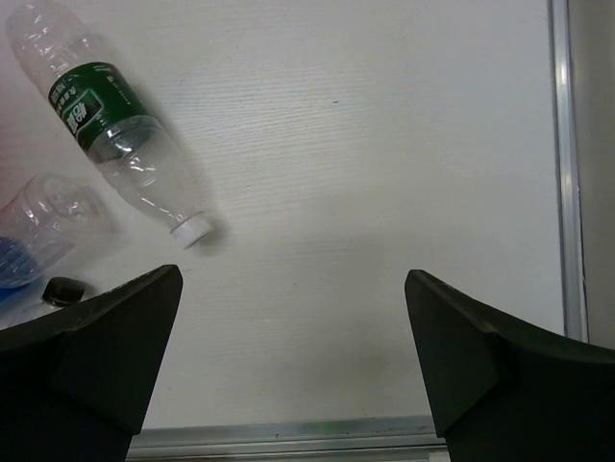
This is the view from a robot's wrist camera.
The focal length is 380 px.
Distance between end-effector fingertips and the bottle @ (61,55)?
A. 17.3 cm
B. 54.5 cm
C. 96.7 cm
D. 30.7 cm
D
